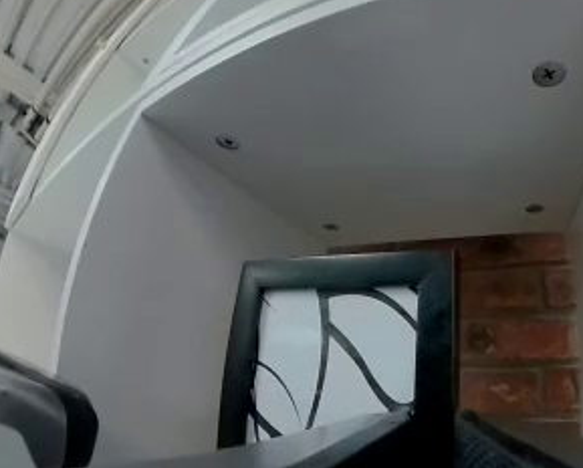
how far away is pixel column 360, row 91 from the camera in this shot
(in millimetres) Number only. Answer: 146
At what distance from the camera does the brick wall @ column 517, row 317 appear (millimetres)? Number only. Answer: 259
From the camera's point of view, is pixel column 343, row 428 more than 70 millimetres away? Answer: Yes.
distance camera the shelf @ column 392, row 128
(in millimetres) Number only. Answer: 162
